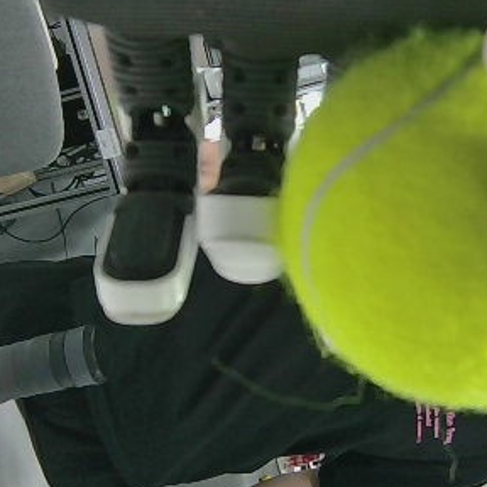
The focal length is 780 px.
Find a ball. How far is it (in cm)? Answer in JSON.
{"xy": [398, 235], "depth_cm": 18.1}
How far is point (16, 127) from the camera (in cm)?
137.7
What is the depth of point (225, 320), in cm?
123.7
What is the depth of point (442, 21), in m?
0.124
